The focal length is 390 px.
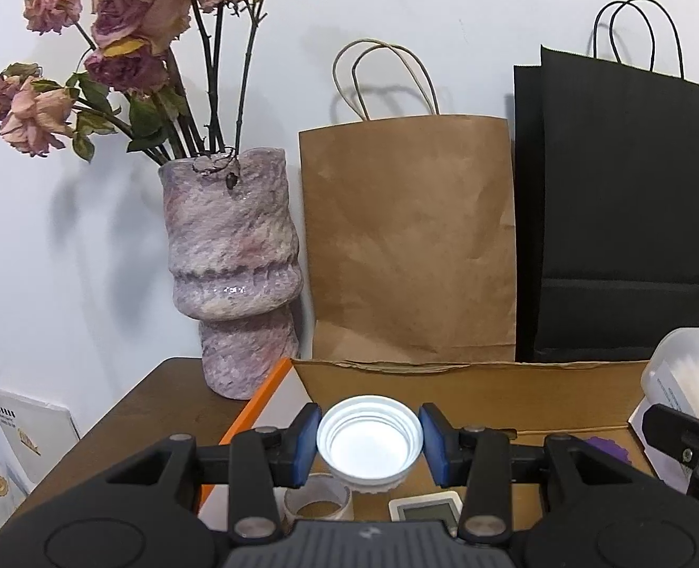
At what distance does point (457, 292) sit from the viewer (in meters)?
0.35

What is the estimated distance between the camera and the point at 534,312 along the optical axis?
0.32 metres

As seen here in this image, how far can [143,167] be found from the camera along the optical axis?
0.45m

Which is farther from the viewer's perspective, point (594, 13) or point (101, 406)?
point (101, 406)

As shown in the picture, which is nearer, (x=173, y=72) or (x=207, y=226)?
(x=173, y=72)

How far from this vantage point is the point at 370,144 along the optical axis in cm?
35.2

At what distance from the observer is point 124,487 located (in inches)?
2.44

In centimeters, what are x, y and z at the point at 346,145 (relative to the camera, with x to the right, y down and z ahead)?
(-0.4, -13.3, 36.1)

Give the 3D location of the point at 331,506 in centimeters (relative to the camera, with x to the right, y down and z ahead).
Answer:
(-1.4, 14.9, 23.5)

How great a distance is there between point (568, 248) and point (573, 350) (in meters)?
0.09

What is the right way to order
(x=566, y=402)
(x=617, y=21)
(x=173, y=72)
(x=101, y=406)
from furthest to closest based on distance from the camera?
(x=101, y=406)
(x=617, y=21)
(x=566, y=402)
(x=173, y=72)

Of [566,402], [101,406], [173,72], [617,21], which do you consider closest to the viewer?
[173,72]

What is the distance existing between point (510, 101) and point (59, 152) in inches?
24.58

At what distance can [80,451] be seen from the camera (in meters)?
0.29

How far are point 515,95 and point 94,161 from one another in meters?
0.54

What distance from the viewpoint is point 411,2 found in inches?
13.52

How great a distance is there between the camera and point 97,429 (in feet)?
1.07

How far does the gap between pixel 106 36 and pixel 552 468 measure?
0.33 metres

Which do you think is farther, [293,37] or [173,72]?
[293,37]

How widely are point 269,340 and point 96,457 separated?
21.1 centimetres

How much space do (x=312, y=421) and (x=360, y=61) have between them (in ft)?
1.24

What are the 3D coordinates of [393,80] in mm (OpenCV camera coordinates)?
(43, -216, 375)

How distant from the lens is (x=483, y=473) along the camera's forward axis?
76 millimetres
